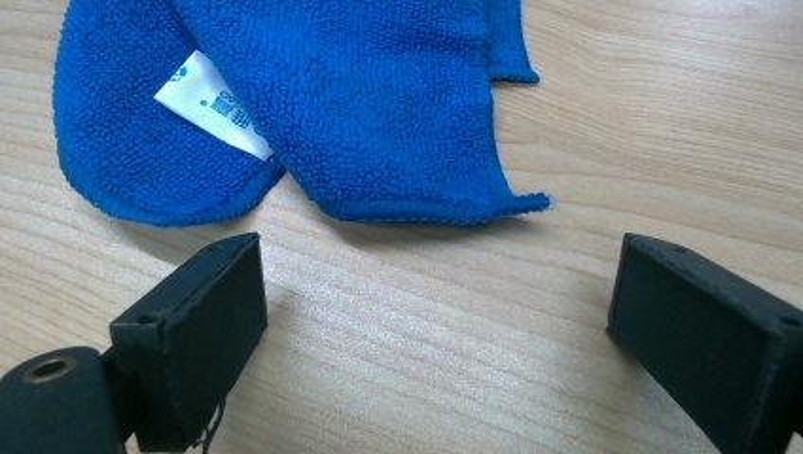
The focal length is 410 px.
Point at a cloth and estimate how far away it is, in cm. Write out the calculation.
Location: (313, 104)
Endpoints: (53, 113), (491, 113)
Size in pixels = 491 - 53 = 438 px
Physical size: about 12.3 cm
Depth = focal length * physical size / size in pixels = 410 * 12.3 / 438 = 11.5 cm
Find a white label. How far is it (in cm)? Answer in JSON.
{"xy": [214, 104], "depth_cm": 12.1}
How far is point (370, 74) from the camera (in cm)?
11.8
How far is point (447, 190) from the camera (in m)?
0.111
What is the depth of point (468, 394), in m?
0.093
